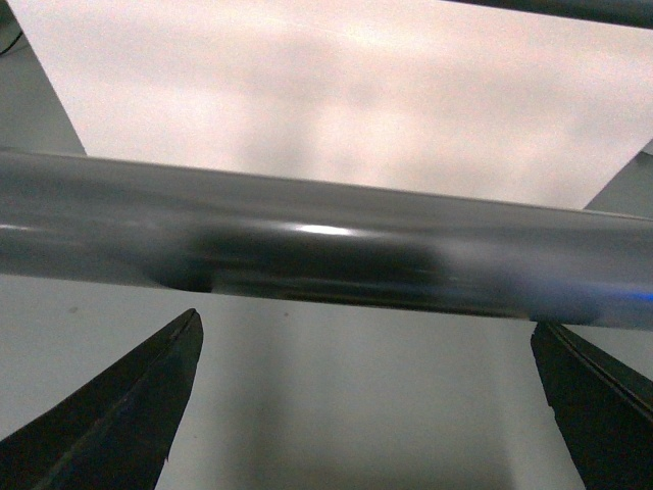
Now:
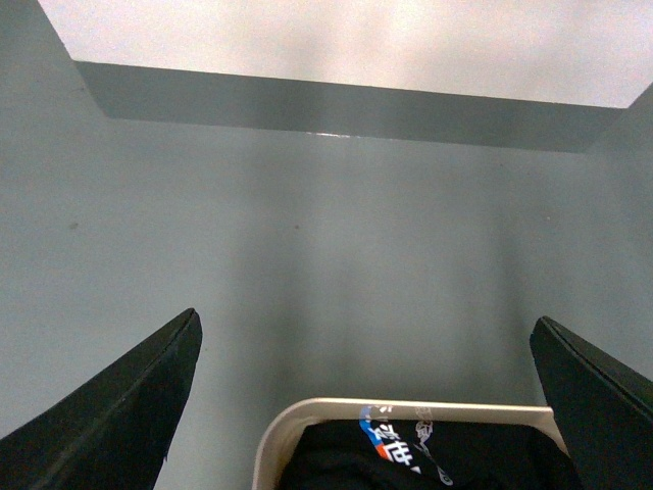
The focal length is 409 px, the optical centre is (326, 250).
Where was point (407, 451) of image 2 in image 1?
out of view
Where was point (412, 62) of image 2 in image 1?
[395, 171]
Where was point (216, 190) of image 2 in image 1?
hidden
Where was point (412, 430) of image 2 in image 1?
out of view
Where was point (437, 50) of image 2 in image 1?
[416, 163]
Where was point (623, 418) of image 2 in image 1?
on the gripper
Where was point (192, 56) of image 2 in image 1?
[198, 159]
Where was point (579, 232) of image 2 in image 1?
hidden
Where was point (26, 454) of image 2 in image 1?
on the gripper
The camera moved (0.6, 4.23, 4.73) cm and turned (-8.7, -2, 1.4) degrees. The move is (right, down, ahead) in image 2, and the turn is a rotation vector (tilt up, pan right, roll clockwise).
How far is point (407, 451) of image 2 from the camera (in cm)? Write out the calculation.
In image 1: out of view, so can't triangulate
Estimated depth ≈ 44.6 cm
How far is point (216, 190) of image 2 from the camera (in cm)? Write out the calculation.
In image 1: hidden, so can't triangulate
Estimated depth ≈ 69.6 cm
